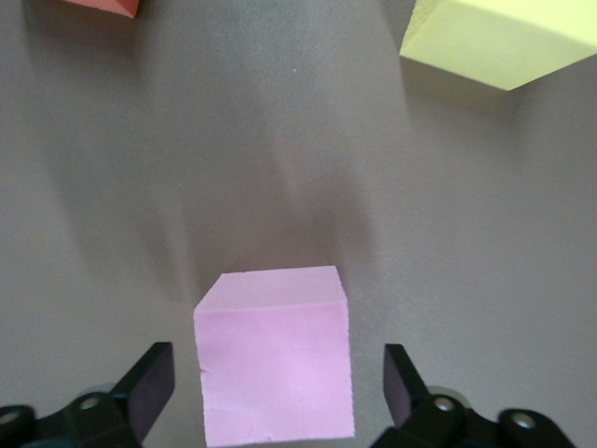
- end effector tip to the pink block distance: 3.3 cm
